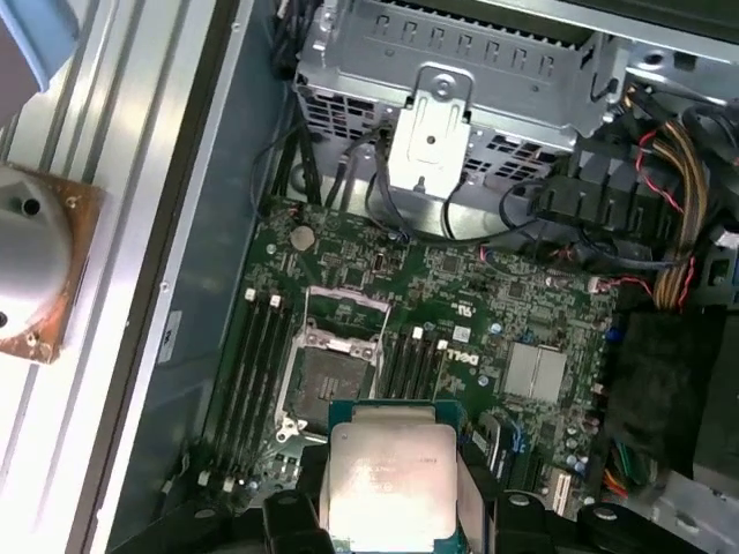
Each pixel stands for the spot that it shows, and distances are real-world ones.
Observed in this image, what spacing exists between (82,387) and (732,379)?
1.541ft

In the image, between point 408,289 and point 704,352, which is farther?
point 408,289

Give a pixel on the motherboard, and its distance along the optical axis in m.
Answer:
[485,313], 0.377 m

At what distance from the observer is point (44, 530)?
38.5 cm

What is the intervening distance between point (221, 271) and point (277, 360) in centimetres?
9.0

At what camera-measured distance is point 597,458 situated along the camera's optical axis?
35.7 centimetres

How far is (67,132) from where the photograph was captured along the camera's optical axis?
15.88 inches

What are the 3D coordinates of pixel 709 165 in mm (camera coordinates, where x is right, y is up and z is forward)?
(199, 68, 263)

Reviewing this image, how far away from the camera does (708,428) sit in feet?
0.836

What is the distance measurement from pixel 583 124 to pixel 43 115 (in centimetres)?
44.1

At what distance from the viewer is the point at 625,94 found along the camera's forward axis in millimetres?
275

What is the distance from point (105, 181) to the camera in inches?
15.78

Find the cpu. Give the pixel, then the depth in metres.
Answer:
(387,478), 0.152 metres

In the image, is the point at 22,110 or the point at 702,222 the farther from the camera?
the point at 22,110

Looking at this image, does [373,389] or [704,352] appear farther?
[373,389]

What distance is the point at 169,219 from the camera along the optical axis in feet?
0.745

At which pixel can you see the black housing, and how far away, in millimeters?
(664,382), 295 millimeters

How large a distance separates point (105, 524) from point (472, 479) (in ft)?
0.635

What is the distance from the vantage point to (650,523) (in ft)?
0.329

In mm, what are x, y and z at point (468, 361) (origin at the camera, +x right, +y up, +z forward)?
(83, -65, 375)
